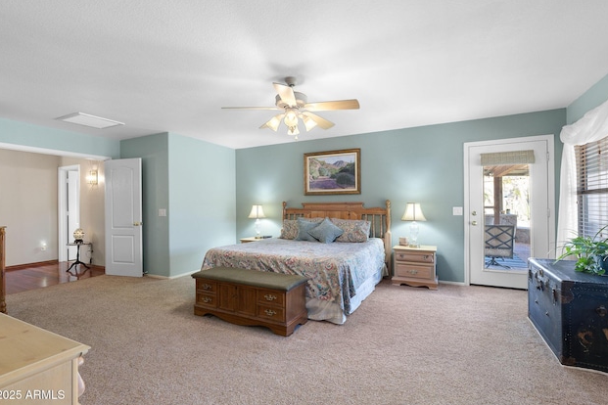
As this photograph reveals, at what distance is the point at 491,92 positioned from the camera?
3.34m

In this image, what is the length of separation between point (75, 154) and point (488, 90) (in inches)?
243

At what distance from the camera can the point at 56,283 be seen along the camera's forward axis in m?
4.86

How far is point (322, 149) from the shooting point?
556cm

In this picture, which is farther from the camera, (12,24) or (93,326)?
(93,326)

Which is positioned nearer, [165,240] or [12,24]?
[12,24]

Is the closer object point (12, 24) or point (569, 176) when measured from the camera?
point (12, 24)

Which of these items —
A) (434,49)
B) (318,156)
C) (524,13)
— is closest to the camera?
(524,13)

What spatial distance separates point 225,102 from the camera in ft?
11.9

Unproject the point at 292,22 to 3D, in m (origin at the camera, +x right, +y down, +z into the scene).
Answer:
(-0.08, -1.26, 2.06)

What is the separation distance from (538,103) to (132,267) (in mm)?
6682

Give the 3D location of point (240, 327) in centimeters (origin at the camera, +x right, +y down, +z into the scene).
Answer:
(-65, 128, 299)

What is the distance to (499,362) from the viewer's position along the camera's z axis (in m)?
2.26

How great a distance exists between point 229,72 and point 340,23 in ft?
3.97

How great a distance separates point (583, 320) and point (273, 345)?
241 cm

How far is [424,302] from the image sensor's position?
3.65 m

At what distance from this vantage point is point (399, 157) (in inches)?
193

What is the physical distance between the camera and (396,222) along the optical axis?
493cm

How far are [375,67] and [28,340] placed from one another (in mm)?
2915

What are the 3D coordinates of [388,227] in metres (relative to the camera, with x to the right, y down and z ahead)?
(1.41, 0.42, 4.87)

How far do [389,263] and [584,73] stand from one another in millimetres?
3292

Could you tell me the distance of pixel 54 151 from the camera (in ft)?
15.6

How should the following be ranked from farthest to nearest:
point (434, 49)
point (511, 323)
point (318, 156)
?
point (318, 156) > point (511, 323) > point (434, 49)
